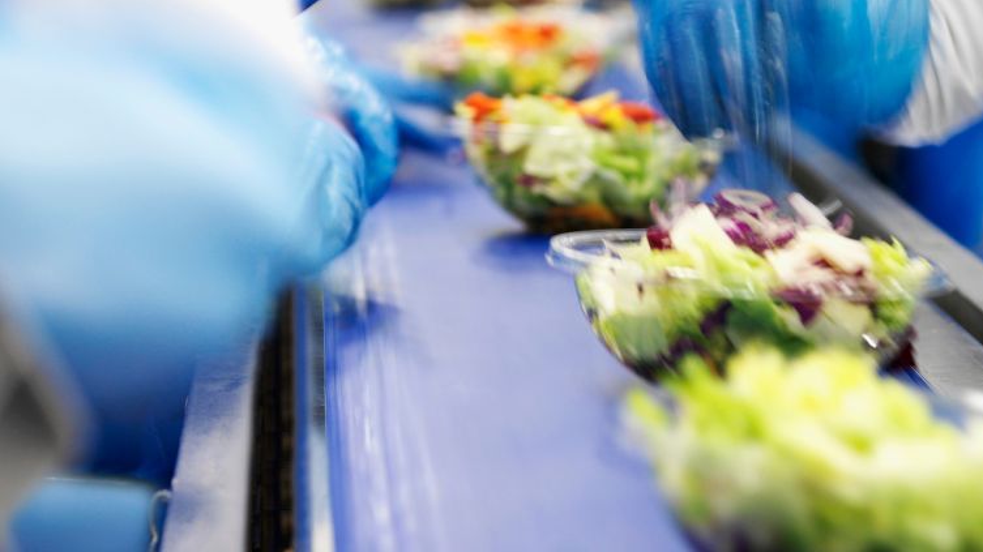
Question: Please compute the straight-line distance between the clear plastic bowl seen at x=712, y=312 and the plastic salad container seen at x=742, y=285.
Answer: 0.018m

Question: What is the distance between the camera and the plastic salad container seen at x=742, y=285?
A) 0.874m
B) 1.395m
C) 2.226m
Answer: A

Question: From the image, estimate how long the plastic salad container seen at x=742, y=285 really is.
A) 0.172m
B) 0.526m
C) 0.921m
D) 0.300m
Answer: A

